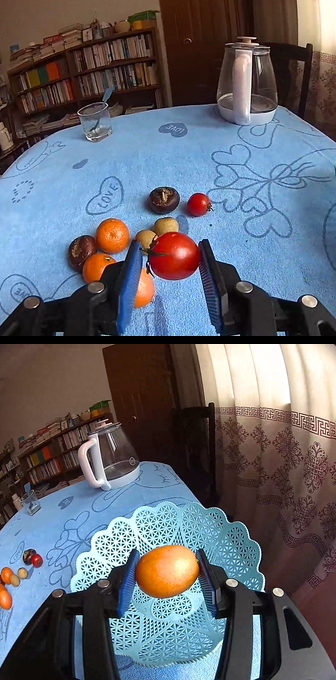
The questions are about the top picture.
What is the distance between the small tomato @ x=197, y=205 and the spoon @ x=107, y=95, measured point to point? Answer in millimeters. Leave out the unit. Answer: 319
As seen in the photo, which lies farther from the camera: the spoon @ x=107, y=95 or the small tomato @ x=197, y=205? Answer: spoon
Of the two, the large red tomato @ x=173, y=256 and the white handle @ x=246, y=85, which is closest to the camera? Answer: large red tomato
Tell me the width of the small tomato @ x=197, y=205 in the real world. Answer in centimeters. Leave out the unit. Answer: 3.1
